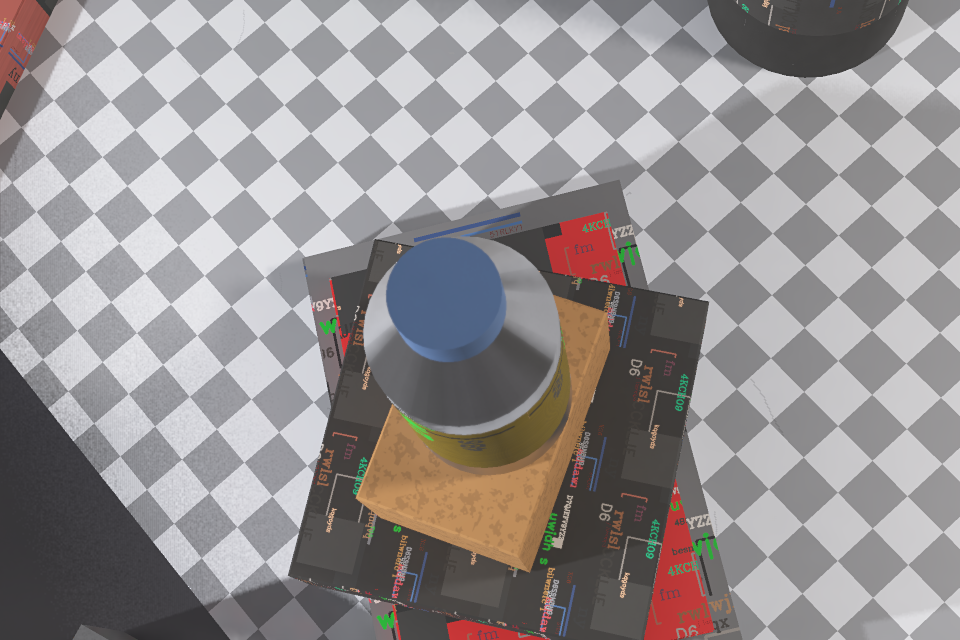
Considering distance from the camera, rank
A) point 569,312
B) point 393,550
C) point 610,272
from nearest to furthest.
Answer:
point 569,312, point 393,550, point 610,272

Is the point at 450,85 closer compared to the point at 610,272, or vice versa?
the point at 610,272

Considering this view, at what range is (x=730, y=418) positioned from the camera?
0.59 meters

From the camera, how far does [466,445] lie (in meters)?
0.42

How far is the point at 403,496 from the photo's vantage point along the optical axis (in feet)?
1.55

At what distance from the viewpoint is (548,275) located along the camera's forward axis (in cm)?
54.0

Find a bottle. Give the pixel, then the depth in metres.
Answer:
[471,353], 0.371 metres

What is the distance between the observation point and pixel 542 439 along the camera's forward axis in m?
0.45

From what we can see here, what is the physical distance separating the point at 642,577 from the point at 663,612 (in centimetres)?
4.0

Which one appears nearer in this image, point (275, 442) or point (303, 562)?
point (303, 562)

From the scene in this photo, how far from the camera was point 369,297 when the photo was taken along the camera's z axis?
0.55 metres

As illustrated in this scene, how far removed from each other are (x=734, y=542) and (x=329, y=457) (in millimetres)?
169

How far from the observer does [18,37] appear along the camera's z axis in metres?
0.65

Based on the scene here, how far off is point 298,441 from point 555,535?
14.1 centimetres

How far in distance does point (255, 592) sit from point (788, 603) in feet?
0.71

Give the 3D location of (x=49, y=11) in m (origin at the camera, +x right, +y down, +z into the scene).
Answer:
(-0.202, -0.145, 0.672)

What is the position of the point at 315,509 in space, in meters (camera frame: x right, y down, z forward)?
(-0.060, 0.070, 0.526)

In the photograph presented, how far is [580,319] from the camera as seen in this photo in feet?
1.58
